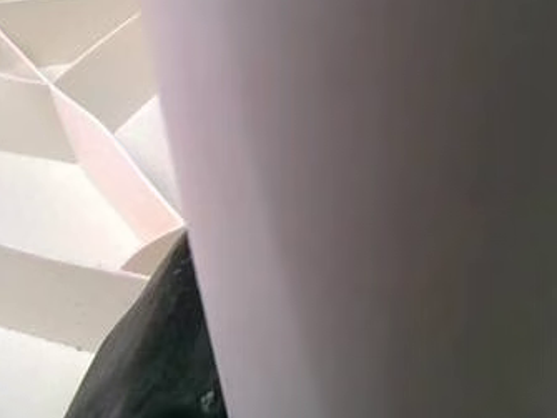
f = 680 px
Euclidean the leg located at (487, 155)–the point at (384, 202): 1 centimeter.
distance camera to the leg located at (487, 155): 5 centimeters.
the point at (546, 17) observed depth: 4 centimeters.
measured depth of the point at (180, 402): 6 centimeters.
